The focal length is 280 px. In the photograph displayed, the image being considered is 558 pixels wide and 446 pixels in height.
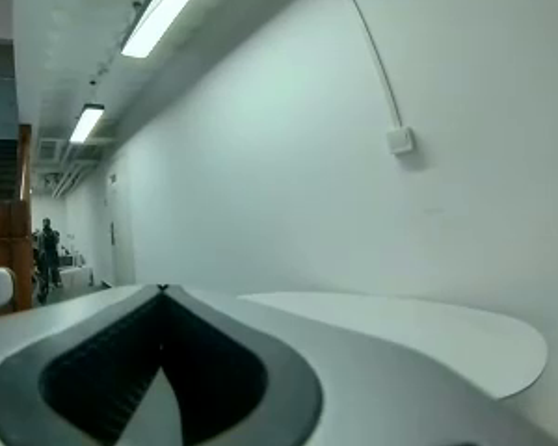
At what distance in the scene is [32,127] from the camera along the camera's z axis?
7.688ft

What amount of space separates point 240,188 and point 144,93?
1.890 metres

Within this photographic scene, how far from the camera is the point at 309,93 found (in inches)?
50.37

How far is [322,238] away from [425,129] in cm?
63.5

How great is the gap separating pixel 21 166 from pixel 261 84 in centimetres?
272.9

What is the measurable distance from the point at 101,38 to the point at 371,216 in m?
2.106

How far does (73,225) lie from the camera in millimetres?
4196

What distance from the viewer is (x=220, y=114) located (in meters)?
1.757

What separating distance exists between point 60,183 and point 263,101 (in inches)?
174.87

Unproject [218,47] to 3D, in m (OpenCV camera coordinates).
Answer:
(-0.340, -1.176, 1.641)

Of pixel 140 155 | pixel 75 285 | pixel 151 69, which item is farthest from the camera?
pixel 75 285

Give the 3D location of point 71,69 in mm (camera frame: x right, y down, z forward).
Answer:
(-1750, -1316, 1740)

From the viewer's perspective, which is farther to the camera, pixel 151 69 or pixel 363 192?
pixel 151 69

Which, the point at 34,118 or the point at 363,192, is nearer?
the point at 363,192

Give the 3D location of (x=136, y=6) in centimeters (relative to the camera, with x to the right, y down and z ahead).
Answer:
(-82.6, -139.4, 129.7)

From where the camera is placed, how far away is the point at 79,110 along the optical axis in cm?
256.4

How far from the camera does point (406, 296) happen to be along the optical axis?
1153mm

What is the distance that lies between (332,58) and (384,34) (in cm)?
25.4

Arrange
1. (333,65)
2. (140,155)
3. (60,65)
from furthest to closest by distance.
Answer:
(140,155) → (60,65) → (333,65)

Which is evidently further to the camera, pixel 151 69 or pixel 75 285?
pixel 75 285

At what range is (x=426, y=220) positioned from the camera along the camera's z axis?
41.68 inches

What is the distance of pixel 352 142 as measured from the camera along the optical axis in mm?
1194

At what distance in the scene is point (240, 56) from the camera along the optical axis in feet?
4.984
